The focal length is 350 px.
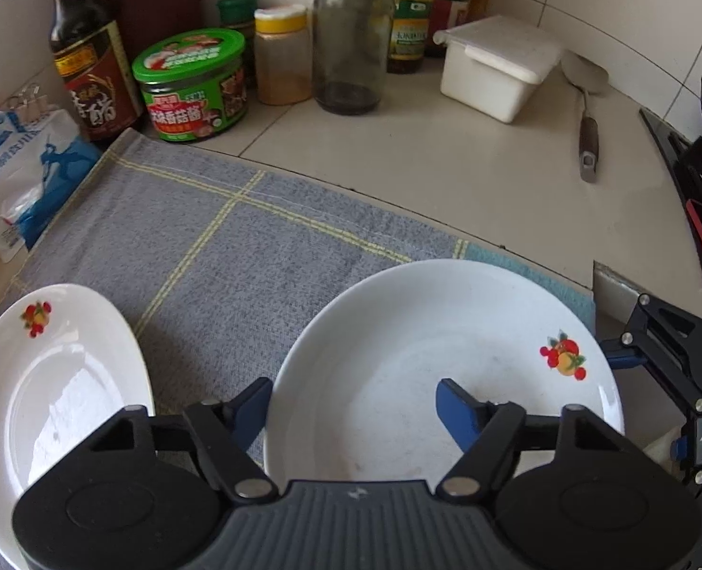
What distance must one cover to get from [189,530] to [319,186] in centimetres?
22.9

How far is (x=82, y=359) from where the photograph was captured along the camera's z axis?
161mm

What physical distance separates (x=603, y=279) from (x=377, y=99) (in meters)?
0.252

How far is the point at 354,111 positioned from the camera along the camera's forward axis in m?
0.293

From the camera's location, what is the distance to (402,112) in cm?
30.7

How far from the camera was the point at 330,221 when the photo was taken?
0.743 ft

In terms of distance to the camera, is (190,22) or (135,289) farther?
(190,22)

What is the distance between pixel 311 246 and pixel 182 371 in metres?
0.106

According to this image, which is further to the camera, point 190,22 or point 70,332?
point 190,22

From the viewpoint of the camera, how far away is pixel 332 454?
5.86 inches

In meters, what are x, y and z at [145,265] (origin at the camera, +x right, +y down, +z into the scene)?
(-0.136, -0.014, 0.205)

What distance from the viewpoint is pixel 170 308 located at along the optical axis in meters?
0.190

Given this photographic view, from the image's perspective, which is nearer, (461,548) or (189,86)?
(461,548)

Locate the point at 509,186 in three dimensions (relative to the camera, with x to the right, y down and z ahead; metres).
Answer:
(0.129, -0.082, 0.260)

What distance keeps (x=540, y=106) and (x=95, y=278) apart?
48.7 cm

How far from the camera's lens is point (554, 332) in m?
0.168

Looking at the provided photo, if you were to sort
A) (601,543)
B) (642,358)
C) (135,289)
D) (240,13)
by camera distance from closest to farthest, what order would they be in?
1. (601,543)
2. (642,358)
3. (135,289)
4. (240,13)

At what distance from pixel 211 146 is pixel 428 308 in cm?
22.6

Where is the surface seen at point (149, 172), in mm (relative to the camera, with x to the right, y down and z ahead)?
(-168, -95, 251)

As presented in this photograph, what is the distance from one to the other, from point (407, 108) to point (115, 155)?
278 millimetres

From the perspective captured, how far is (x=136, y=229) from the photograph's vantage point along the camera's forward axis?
221mm

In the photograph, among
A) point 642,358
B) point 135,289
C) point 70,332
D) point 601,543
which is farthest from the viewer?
point 135,289

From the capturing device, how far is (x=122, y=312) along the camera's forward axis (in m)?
0.187
